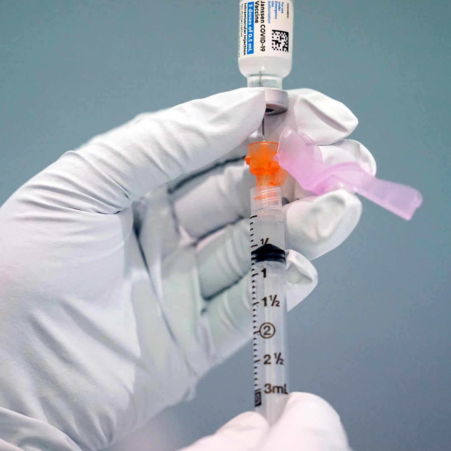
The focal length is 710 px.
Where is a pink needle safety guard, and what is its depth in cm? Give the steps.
Location: (340, 176)
Edge pixels: (278, 148), (418, 207)
Span in pixels = sqrt((418 - 278)**2 + (207 - 148)**2) = 152 px
True span ~ 4.3 cm
Distance from the camera = focal length * true span / span in pixels = 710 * 4.3 / 152 = 20.1 cm
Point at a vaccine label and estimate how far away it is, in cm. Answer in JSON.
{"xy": [266, 28], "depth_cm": 21.0}
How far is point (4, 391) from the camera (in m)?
0.21
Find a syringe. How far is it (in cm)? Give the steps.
Location: (269, 281)
Edge pixels: (264, 141), (272, 421)
Span in pixels = sqrt((272 - 264)**2 + (421 - 141)**2) = 280 px
True span ~ 8.1 cm
Distance from the camera = focal length * true span / span in pixels = 710 * 8.1 / 280 = 20.5 cm
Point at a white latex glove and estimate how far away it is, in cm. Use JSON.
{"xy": [100, 296], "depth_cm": 23.0}
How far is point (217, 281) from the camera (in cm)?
25.5
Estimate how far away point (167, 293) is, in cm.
25.4
